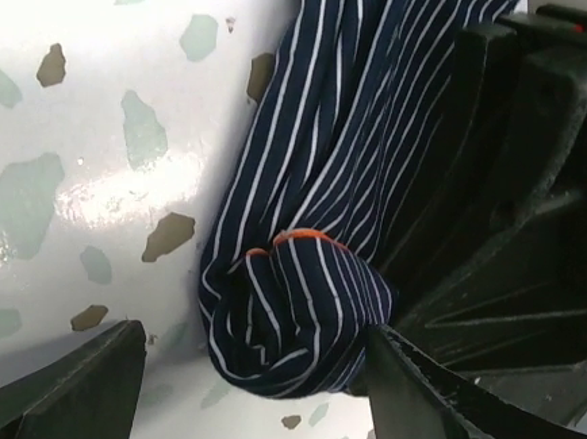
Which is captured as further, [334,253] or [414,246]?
[414,246]

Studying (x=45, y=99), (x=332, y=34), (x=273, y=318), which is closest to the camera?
(x=45, y=99)

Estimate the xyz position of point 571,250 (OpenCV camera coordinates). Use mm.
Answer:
(83, 9, 159)

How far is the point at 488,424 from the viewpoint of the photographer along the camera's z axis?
7.7 cm

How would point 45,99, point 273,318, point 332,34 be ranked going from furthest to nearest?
point 332,34, point 273,318, point 45,99

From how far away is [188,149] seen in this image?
0.153 metres

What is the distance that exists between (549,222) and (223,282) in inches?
3.89

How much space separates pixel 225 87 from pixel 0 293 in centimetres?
8.3

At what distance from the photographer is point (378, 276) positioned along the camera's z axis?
0.552 feet

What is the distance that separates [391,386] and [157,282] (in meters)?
0.075

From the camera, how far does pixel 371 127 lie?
18.3 cm

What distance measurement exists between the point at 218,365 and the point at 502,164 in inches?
3.91

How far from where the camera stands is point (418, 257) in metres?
0.178

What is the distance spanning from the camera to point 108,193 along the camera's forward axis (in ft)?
0.456

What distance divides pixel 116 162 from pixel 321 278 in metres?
0.064

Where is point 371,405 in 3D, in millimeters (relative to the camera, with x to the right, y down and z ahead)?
(20, 48, 135)

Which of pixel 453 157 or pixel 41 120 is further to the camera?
pixel 453 157

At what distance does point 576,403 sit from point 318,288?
13.48 inches

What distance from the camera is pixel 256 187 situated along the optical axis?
0.162m

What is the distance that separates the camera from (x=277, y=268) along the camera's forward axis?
15.5cm

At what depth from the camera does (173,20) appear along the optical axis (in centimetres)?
14.4

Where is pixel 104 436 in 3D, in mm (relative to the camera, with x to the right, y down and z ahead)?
(-41, 47, 111)
